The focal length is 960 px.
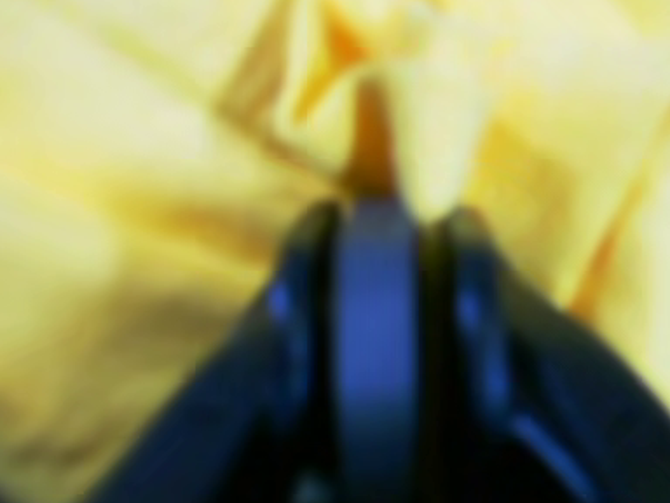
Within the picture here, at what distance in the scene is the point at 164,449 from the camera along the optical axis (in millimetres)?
80

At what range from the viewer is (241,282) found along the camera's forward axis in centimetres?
12.4

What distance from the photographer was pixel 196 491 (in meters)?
0.074

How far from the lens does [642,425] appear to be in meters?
0.077

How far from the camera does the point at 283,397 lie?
89 mm

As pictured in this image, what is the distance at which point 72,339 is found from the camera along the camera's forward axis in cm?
12.3
